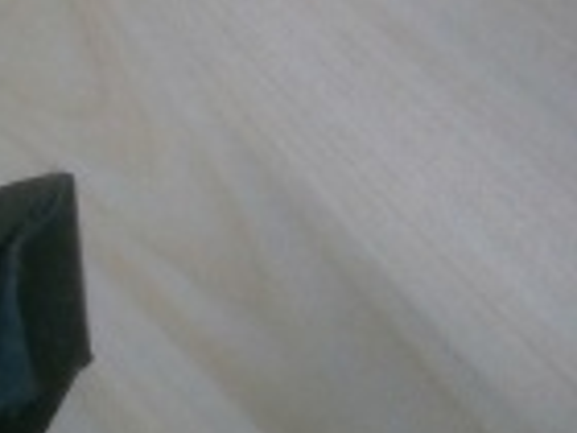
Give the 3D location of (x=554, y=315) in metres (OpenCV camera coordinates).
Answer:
(0.037, 0.014, 0.123)

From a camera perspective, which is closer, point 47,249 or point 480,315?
point 47,249

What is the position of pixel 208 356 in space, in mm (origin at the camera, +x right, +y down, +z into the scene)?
(-11, 20, 132)

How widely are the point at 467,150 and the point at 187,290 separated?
47mm

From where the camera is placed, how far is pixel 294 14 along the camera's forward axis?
15.2 centimetres

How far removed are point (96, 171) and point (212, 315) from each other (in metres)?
0.033

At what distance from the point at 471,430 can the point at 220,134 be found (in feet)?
0.199

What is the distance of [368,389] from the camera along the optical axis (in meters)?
0.125

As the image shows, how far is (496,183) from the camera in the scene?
0.433 feet

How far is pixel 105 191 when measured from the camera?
0.146m

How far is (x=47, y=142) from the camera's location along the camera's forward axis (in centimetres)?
15.2

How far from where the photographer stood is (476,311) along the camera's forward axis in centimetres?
12.6

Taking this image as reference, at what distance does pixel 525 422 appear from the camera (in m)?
0.119

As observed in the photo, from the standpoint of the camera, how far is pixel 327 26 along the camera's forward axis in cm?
14.9

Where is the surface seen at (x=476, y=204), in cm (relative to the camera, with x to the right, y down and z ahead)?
(2.8, -0.2, 13.2)

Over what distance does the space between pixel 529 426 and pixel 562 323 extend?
15 millimetres

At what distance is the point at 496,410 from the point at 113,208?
2.62 inches

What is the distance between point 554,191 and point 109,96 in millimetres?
75

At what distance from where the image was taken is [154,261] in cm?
13.9
